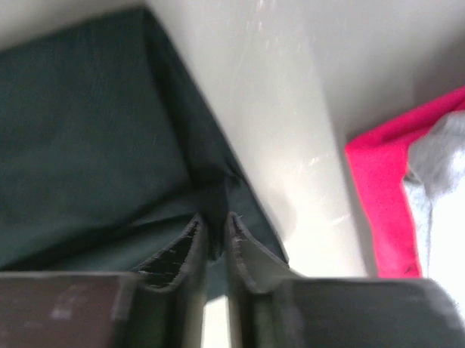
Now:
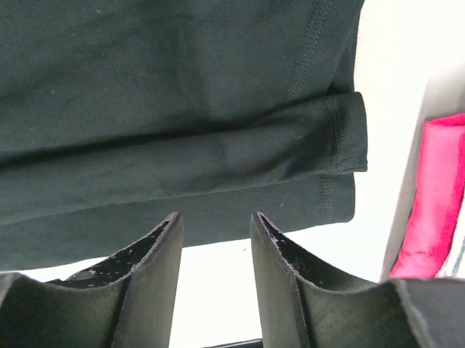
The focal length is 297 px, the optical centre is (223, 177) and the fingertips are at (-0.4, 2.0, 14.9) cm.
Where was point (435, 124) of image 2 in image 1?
[355, 149]
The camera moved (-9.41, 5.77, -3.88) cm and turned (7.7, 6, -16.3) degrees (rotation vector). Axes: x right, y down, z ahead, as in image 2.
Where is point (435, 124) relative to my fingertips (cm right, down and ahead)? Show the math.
Same point in image 1: (355, 149)
Lens distortion: small
Corrected for the turn = (355, 149) rotated by (-7.7, -6, 16.3) degrees = (317, 221)
Parallax in x = 317 - 435 = -118 px
Pixels from centre = 317 - 223 = 94 px
Depth = (focal length × move right - pixels from centre × move ahead) / parallax = (297 × (-9.41) - 94 × (-3.88)) / (-118) = (-2794.77 - (-364.72)) / (-118) = -2430.05 / (-118) = 20.6 cm
Right of the camera ≈ 15.0 cm
Down from the camera ≈ -3.7 cm
From the fingertips = (right, down, depth) - fingertips = (15.0, -3.7, 20.6) - (-0.4, 2.0, 14.9) = (15.4, -5.7, 5.7) cm
Is that point where the fingertips would close? no
